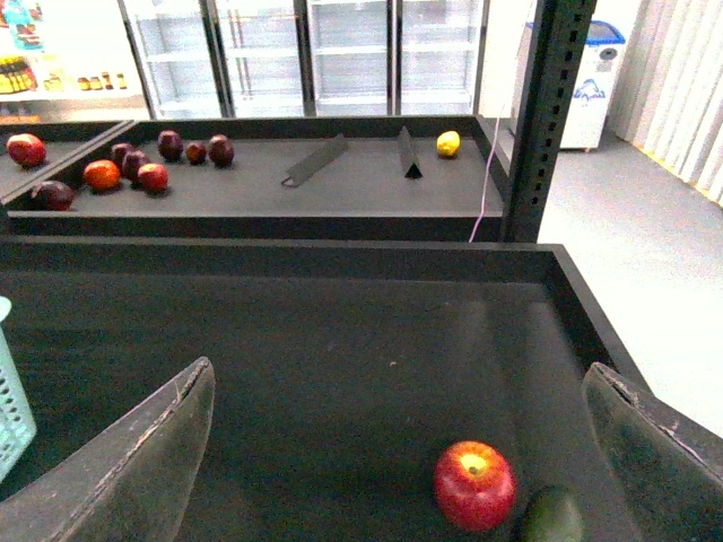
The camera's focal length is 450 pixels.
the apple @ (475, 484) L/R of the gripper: right
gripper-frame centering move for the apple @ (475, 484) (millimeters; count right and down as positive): (100, 320)
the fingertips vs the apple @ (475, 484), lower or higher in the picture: higher
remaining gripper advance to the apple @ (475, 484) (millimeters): 197
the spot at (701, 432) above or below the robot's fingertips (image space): below
